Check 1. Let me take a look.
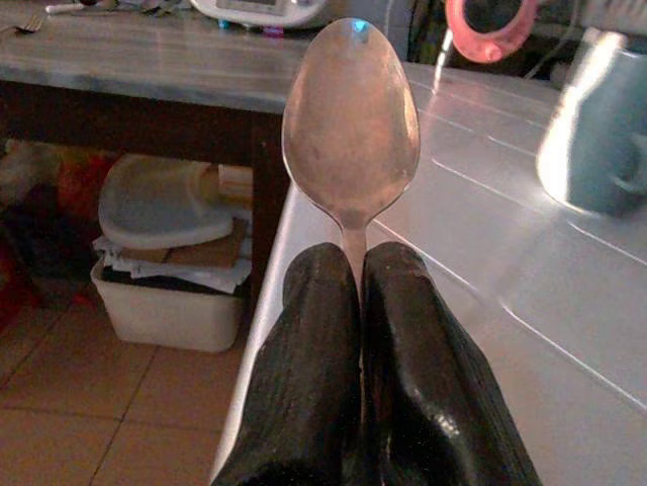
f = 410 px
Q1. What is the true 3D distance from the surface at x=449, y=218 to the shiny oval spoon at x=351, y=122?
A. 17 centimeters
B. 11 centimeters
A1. A. 17 centimeters

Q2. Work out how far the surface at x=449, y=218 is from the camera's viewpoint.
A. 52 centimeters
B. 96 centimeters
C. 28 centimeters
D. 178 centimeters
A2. C. 28 centimeters

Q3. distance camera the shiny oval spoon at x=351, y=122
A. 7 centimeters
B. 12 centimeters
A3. B. 12 centimeters

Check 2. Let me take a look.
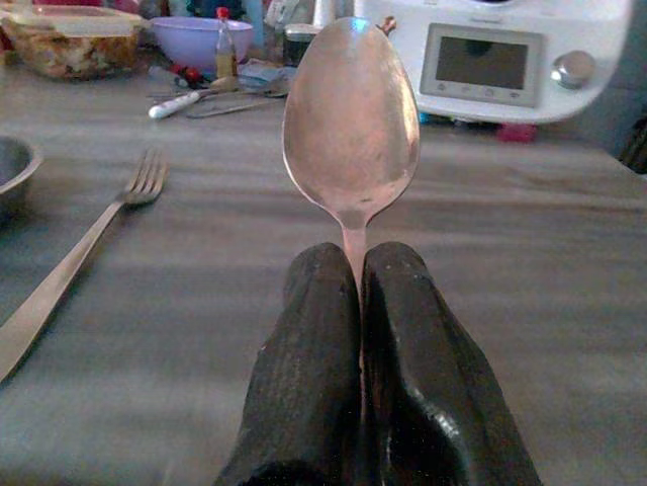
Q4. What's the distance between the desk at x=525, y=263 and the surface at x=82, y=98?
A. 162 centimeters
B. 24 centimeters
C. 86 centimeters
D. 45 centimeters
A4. D. 45 centimeters

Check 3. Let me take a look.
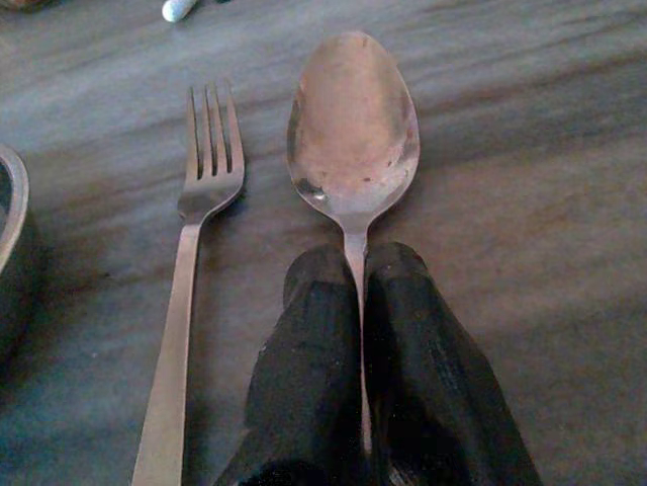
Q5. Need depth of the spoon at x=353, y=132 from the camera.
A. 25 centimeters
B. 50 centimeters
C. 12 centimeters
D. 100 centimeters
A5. C. 12 centimeters

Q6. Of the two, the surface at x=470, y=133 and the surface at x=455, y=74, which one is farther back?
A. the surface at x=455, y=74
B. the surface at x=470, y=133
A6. A. the surface at x=455, y=74

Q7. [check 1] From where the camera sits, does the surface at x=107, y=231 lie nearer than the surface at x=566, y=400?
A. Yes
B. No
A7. B. No

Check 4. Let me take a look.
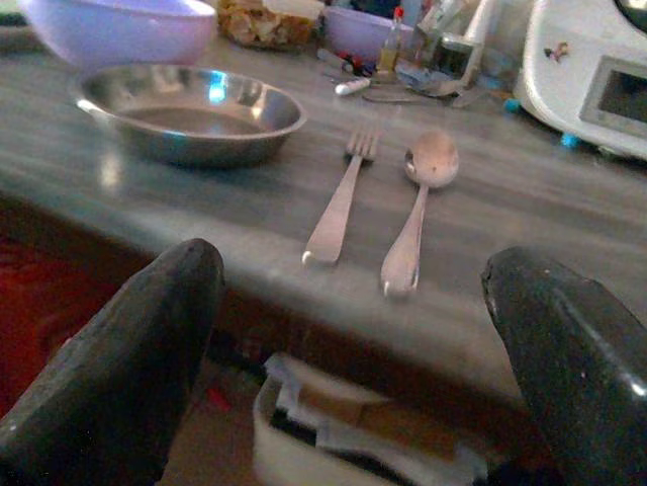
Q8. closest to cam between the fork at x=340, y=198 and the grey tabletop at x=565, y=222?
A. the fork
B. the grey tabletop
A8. A. the fork

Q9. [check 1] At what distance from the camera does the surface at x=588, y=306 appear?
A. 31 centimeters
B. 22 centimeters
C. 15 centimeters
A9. B. 22 centimeters

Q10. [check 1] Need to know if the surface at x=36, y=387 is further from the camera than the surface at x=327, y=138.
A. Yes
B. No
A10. A. Yes

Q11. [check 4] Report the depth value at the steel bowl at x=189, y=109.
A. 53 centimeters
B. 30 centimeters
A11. B. 30 centimeters

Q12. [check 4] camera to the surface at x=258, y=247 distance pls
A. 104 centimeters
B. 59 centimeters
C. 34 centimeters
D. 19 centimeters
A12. D. 19 centimeters

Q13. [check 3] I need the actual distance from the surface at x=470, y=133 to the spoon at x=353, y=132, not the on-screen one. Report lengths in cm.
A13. 4 centimeters.

